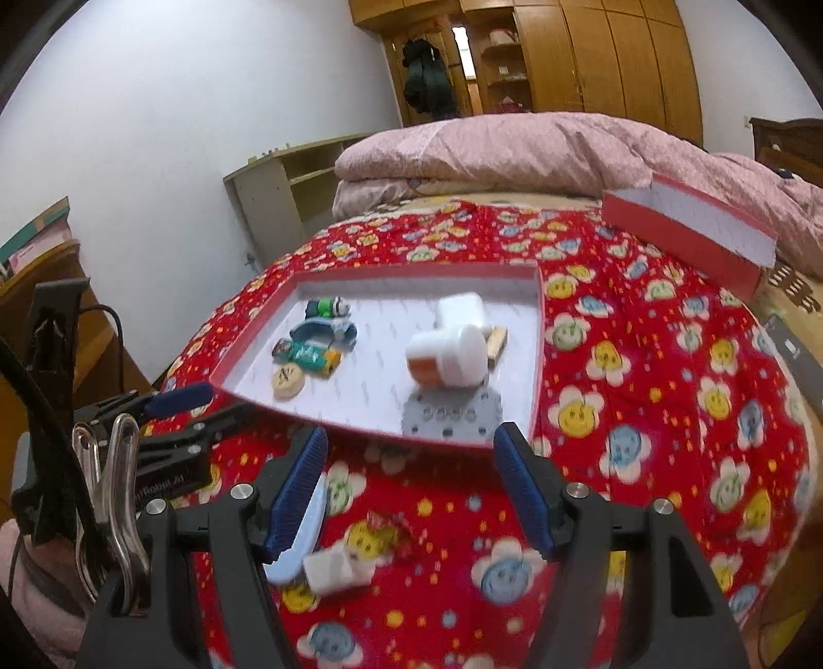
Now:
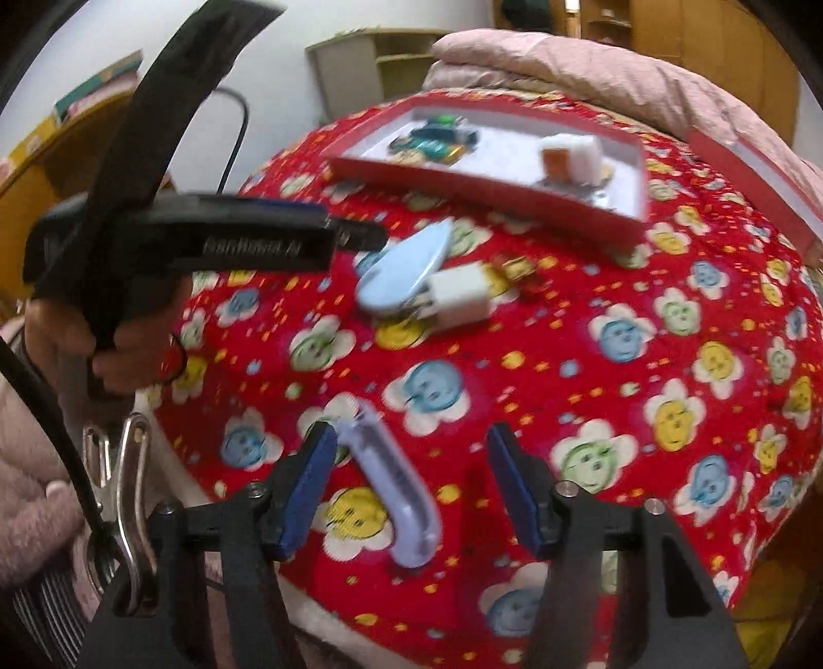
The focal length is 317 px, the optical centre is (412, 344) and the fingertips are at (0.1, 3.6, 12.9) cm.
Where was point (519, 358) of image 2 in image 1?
[399, 618]
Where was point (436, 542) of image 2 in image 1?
out of view
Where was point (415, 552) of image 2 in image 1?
out of view
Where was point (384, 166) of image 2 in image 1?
[259, 408]
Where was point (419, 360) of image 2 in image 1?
[317, 621]
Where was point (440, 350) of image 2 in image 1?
[332, 613]
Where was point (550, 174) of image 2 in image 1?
[422, 384]
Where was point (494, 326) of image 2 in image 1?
[375, 589]
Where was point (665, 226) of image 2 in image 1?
[573, 390]
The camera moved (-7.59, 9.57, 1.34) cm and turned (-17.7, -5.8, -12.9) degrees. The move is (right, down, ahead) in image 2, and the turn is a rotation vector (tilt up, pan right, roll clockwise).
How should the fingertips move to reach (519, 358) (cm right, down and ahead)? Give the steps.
Match in image 1: (399, 618)
Lens distortion: too large to triangulate
Depth by eye ≈ 15.6 cm
Right of the camera ≈ 5.5 cm
Down from the camera ≈ 0.7 cm
From the fingertips = (right, down, depth) − fingertips = (5.5, 0.7, 15.6) − (0.1, 3.6, 12.9) = (5.4, -2.9, 2.7) cm
Between the fingers? no
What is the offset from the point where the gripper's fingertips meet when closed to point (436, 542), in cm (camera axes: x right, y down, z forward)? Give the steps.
Match in image 1: out of view, so can't triangulate
Depth by eye ≈ 11.3 cm
Right of the camera ≈ 1.0 cm
Down from the camera ≈ 8.2 cm
From the fingertips = (right, down, depth) − fingertips = (1.0, 8.2, 11.3) − (0.1, 3.6, 12.9) = (0.9, 4.6, -1.6) cm
Between the fingers? no
